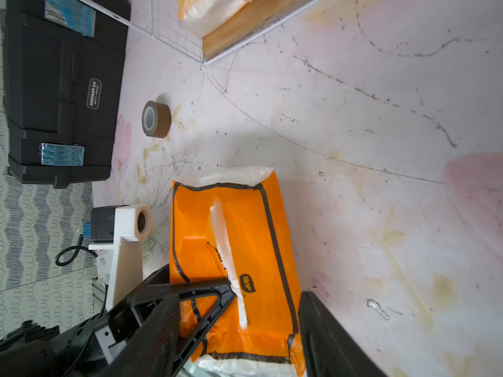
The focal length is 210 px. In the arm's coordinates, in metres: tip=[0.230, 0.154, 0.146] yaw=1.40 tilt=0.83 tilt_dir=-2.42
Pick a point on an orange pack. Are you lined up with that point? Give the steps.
Orange pack: pixel (268, 342)
Going straight down, the gripper lands at: (332, 246)
Offset right in the picture ≈ -0.028 m
Offset up in the picture ≈ -0.063 m
Picture right, in the arm's axes = (cos(yaw), sin(yaw)) = (cos(1.40), sin(1.40)) = (0.170, 0.985)
Picture up, in the arm's axes = (-sin(yaw), cos(yaw)) = (-0.985, 0.170)
Move = offset right × picture right + offset up × picture up = -0.028 × (0.170, 0.985) + (-0.063) × (-0.985, 0.170) = (0.057, -0.038) m
Goal = tip + move = (0.230, 0.154) + (0.057, -0.038) = (0.287, 0.116) m
Distance to move = √(0.057² + (-0.038)²) = 0.069 m
Lined up (within 0.02 m)? 0.069 ≥ 0.02, so no
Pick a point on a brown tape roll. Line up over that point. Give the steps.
Brown tape roll: pixel (157, 113)
Going straight down, the gripper lands at: (332, 246)
Offset right in the picture ≈ -0.264 m
Offset up in the picture ≈ 0.164 m
Picture right, in the arm's axes = (cos(yaw), sin(yaw)) = (cos(1.40), sin(1.40)) = (0.170, 0.985)
Picture up, in the arm's axes = (-sin(yaw), cos(yaw)) = (-0.985, 0.170)
Move = offset right × picture right + offset up × picture up = -0.264 × (0.170, 0.985) + 0.164 × (-0.985, 0.170) = (-0.206, -0.232) m
Goal = tip + move = (0.230, 0.154) + (-0.206, -0.232) = (0.024, -0.078) m
Distance to move = √((-0.206)² + (-0.232)²) = 0.310 m
Lined up to begin with (within 0.02 m)? 0.310 ≥ 0.02, so no
